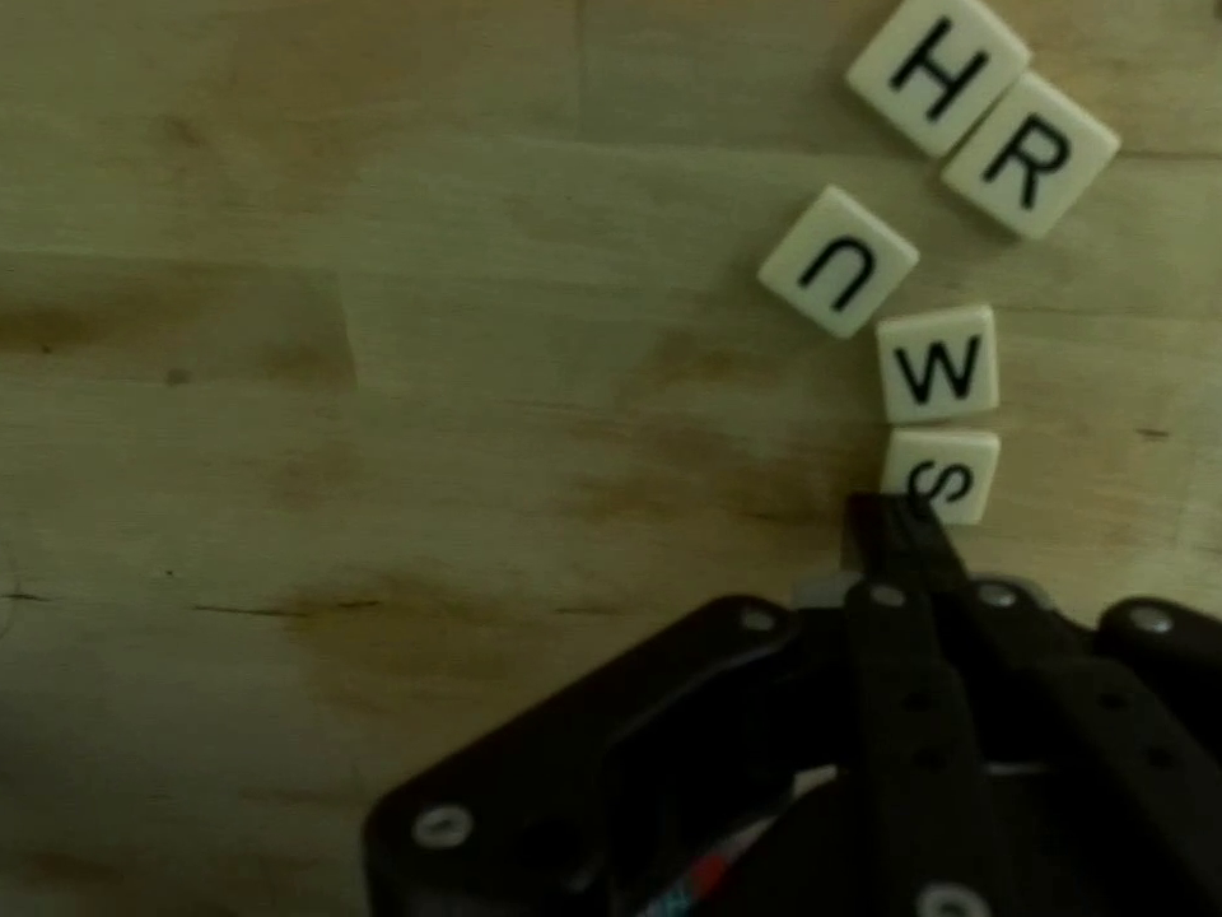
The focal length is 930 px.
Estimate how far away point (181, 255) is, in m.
0.156
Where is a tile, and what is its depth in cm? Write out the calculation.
Location: (1038, 150)
Edges: (983, 121), (1079, 196)
Size in the image = sqrt((1079 - 983)**2 + (196 - 121)**2) = 122 px
True size ~ 1.8 cm
Distance = focal length * true size / size in the image = 930 * 1.8 / 122 = 13.7 cm
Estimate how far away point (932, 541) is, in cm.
14.6
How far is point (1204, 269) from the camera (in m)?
0.148
